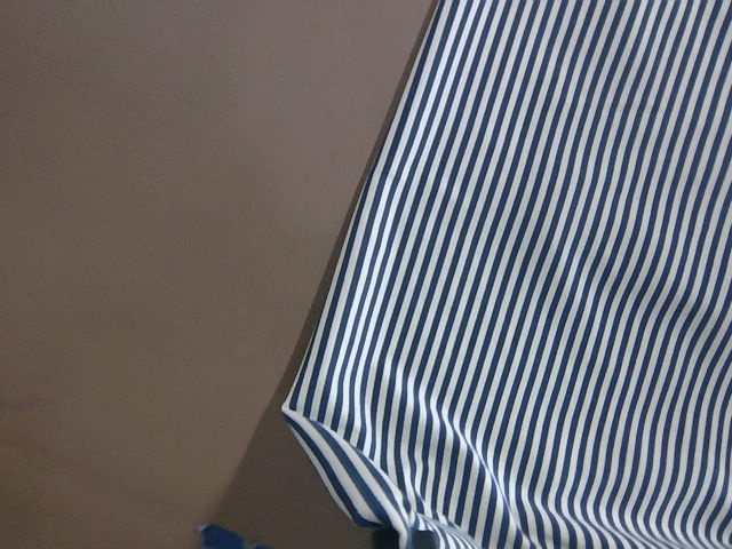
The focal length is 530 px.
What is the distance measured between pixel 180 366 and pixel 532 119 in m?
0.199

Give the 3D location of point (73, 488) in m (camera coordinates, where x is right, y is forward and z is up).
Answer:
(-0.128, 0.232, -0.093)

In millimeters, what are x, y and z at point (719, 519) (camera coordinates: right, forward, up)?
(177, 265, -122)

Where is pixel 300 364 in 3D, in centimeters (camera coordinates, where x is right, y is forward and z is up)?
(-3.0, 24.1, -3.9)

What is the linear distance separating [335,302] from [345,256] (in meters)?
0.021

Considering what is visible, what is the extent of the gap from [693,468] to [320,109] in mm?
253

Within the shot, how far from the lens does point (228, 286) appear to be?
23.9 cm

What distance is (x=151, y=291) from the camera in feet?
0.774

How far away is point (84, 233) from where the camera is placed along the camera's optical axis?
234mm

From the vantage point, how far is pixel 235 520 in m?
0.238

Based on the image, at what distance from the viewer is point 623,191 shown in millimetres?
261

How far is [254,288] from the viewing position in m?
0.239

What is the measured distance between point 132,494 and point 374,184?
0.175 metres

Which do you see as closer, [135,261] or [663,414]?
[135,261]

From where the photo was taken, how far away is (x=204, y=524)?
0.237 metres

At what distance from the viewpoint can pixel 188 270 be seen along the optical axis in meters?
0.237

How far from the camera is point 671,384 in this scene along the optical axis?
26.6cm

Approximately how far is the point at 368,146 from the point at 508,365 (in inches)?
4.82

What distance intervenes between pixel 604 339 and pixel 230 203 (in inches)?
7.52

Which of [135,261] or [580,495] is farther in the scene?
[580,495]
